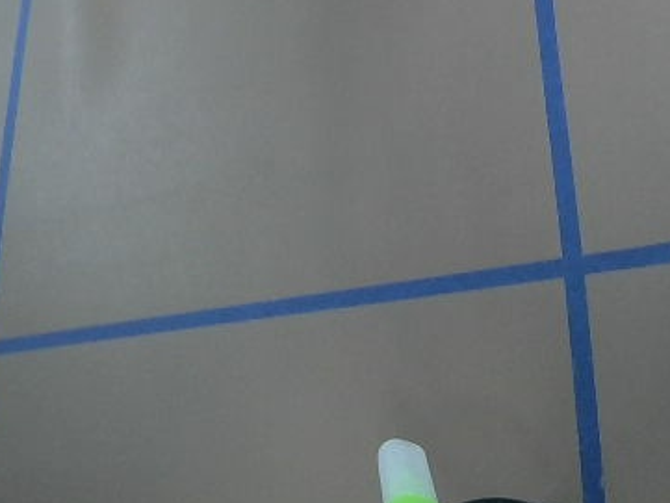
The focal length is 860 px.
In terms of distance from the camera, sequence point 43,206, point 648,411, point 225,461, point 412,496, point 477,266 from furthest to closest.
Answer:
point 43,206 > point 225,461 > point 477,266 > point 648,411 > point 412,496

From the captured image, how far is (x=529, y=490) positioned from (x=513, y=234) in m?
0.126

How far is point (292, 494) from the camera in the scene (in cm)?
45.5

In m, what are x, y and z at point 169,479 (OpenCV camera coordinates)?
(-0.093, 0.129, 0.495)

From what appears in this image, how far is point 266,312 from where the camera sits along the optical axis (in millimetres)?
493

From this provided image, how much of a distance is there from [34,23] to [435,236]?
15.23 inches

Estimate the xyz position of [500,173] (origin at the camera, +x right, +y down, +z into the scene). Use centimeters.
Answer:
(8.7, -4.1, 44.8)

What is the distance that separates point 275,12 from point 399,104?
121mm

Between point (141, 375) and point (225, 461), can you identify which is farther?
point (141, 375)

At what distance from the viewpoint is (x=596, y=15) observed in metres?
0.445

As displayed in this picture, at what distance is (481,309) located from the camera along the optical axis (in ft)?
1.418

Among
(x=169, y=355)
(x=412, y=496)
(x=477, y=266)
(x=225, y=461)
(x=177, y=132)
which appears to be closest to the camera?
(x=412, y=496)

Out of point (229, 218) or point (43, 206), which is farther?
point (43, 206)

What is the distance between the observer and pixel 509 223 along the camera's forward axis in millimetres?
437

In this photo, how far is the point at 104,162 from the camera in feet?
1.927

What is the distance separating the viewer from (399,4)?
0.508 meters

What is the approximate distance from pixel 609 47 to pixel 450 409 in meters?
0.205

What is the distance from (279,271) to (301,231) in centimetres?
2.7

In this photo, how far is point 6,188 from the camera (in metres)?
0.627

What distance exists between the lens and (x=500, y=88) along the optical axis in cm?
46.1

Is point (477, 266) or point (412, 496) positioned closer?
point (412, 496)

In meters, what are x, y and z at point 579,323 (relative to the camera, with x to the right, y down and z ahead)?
(0.118, 0.035, 0.406)

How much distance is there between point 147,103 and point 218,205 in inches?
4.08
